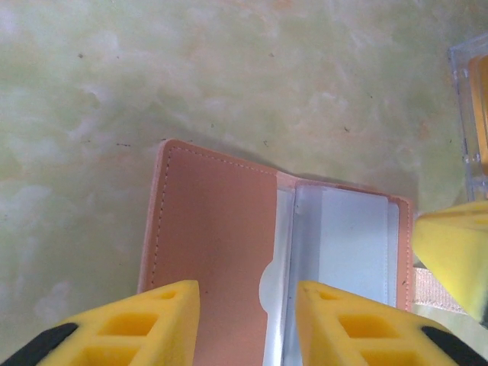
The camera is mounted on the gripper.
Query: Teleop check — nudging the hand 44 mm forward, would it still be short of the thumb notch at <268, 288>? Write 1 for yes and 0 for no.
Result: 0
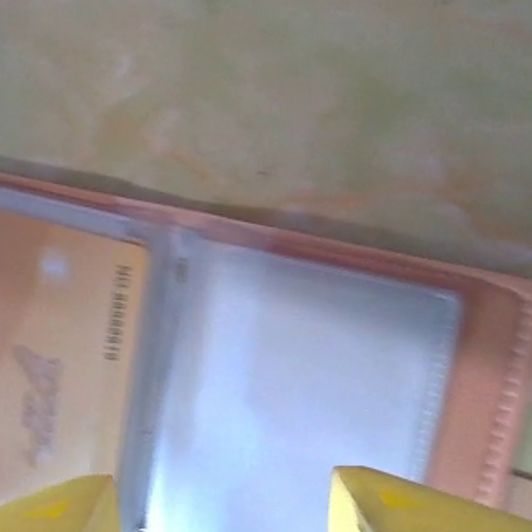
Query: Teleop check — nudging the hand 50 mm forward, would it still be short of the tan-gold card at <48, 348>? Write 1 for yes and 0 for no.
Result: 1
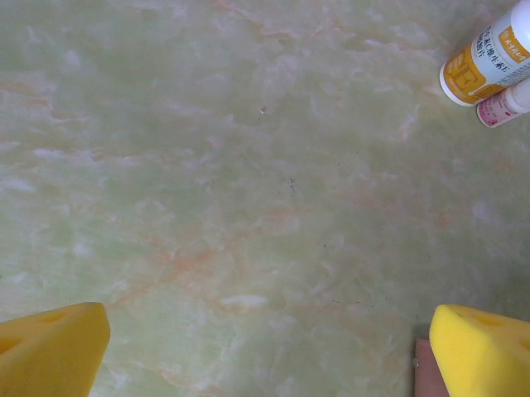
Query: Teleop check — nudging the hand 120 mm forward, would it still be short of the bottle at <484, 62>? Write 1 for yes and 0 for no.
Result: 1
